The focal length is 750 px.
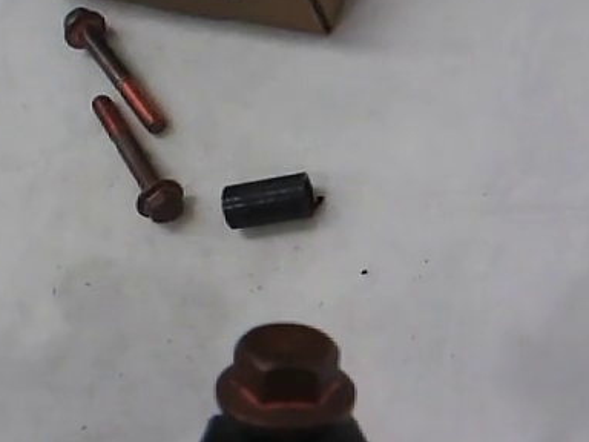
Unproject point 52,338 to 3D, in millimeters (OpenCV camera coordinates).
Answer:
(-104, 50, 320)

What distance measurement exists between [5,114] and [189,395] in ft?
0.56

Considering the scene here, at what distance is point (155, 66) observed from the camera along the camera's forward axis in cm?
34.8

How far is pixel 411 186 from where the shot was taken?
0.29m

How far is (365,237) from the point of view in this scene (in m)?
0.29

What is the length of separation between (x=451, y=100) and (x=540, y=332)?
0.10 m

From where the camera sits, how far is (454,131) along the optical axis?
0.30 meters

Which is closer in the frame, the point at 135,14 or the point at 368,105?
the point at 368,105

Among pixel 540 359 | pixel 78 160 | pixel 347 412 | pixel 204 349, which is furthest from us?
pixel 78 160

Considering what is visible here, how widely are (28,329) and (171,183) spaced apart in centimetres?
9.1

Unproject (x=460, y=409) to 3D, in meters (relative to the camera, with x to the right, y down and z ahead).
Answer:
(0.058, 0.066, 0.264)

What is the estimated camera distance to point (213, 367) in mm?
295

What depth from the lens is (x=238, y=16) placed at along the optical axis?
33.3cm

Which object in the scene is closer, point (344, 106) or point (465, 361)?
point (465, 361)

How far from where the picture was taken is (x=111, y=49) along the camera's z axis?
1.141 feet

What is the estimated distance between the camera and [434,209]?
0.29m

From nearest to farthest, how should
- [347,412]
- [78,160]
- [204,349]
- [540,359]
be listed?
[347,412] → [540,359] → [204,349] → [78,160]

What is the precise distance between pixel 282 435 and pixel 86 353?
9.28 inches

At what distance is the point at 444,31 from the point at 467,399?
148 millimetres

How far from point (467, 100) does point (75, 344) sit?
0.621 ft

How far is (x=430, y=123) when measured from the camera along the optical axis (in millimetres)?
301

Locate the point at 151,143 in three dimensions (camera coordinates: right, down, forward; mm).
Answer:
(-64, -35, 336)

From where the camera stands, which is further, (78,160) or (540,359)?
(78,160)
